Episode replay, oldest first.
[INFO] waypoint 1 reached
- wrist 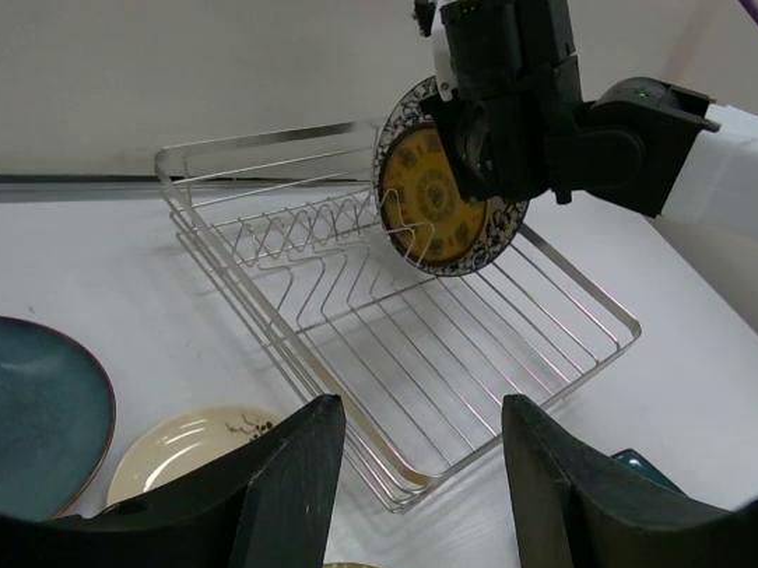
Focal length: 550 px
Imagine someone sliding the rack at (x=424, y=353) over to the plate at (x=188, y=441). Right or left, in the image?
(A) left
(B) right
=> A
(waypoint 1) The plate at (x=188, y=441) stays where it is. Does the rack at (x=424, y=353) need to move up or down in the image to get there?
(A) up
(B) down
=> B
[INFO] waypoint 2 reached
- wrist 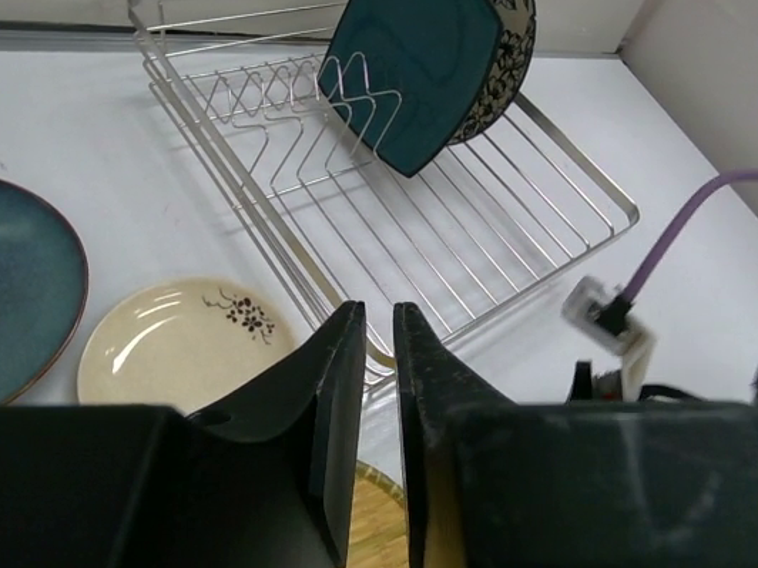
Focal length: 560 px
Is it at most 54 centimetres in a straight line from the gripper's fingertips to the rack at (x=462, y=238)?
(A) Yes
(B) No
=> A
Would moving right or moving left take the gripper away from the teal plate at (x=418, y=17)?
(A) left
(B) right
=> A
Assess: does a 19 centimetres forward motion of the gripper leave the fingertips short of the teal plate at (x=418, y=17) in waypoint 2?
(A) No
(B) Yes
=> B
